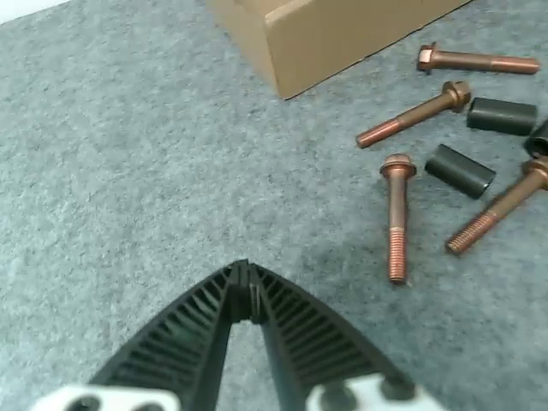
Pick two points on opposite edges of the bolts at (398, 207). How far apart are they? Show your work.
Actual size ≈ 7.5 cm
Edge pixels: (398, 154), (398, 283)
Size in pixels = 283 − 154 = 129 px
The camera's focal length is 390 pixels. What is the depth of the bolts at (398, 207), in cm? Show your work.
Distance = focal length × actual size / size in pixels = 390 × 7.5 / 129 = 22.7 cm
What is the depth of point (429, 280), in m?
0.21
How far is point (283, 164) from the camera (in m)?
0.26
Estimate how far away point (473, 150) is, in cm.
23.8
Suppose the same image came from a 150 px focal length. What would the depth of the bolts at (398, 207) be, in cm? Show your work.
Distance = focal length × actual size / size in pixels = 150 × 7.5 / 129 = 8.7 cm
